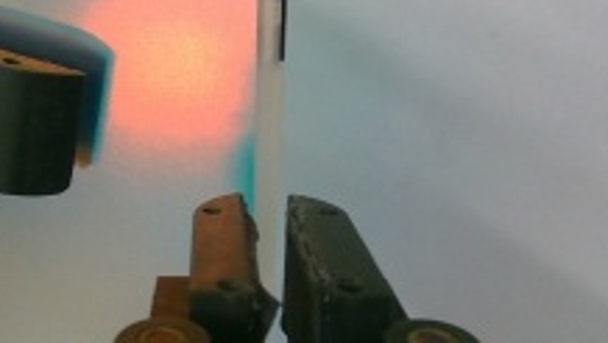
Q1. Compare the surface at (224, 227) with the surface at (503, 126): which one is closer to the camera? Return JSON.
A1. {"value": "surface at (224, 227)"}

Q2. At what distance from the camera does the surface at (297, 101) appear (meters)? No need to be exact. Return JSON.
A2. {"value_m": 0.21}

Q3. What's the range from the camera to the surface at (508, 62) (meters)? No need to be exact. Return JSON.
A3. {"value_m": 0.20}

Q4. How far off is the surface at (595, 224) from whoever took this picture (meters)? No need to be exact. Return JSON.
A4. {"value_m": 0.19}

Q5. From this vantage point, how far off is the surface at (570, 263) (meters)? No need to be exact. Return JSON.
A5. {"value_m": 0.18}

